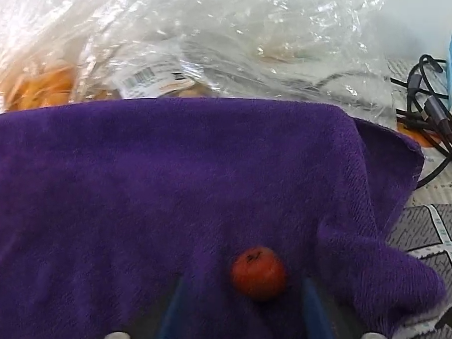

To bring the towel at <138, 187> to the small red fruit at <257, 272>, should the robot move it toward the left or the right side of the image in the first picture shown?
Right
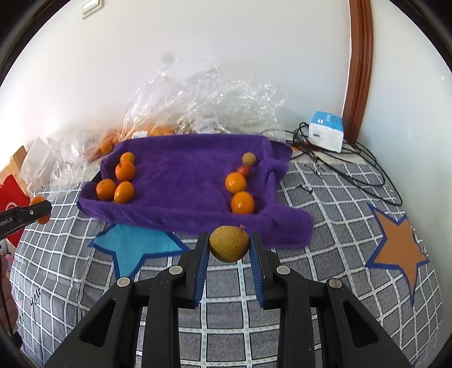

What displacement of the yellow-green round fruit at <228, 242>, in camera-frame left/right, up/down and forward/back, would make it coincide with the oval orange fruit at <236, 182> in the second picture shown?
Right 10 mm / up 45 mm / forward 150 mm
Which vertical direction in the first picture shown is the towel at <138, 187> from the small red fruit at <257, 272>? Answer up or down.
Up
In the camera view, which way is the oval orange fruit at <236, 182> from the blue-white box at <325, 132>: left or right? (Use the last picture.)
Left
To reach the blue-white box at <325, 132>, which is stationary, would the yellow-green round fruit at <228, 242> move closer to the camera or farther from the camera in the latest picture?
Farther
